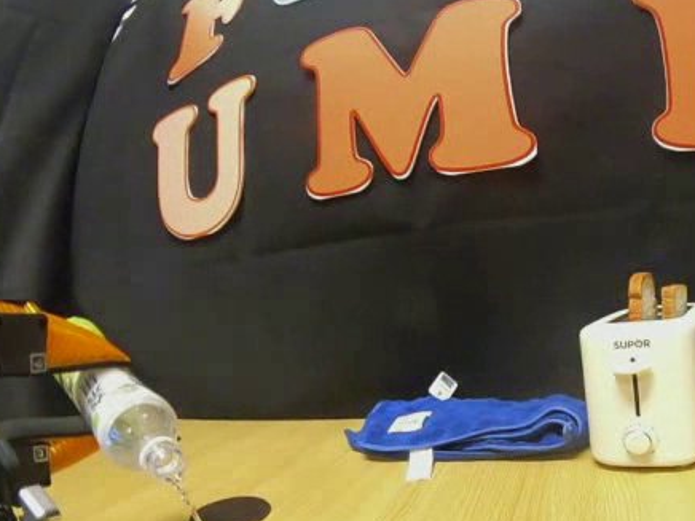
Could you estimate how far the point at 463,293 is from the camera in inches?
28.17

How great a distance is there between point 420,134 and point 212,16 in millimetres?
750

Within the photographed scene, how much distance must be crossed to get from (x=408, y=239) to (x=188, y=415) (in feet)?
2.084

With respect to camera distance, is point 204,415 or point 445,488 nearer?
point 445,488

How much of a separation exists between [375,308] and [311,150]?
0.314 m

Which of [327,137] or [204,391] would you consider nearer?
[327,137]

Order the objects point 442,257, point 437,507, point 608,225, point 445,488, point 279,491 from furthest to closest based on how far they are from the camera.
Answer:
point 442,257 → point 608,225 → point 279,491 → point 445,488 → point 437,507

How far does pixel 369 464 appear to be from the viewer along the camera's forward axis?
23.42 inches

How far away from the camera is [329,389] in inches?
33.23

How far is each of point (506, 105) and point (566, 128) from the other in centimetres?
9.4

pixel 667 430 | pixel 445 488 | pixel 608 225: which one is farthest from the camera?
pixel 608 225

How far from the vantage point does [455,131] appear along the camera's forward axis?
70.3 centimetres

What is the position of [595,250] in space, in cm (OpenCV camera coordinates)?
(32.0, -1.9, 61.0)

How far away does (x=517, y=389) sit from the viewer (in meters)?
0.688

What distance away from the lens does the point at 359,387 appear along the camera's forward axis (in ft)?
2.683

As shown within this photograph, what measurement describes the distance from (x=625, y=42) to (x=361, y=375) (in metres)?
0.690

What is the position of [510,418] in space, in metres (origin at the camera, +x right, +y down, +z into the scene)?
(0.189, 0.216, 0.563)

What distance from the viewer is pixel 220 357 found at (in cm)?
95.4

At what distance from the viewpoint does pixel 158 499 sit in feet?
1.865

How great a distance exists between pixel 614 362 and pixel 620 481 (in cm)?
13.1

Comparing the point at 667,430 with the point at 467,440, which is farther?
the point at 467,440

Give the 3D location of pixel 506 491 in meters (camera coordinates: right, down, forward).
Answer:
(0.138, 0.253, 0.429)

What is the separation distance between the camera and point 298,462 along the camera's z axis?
0.641m
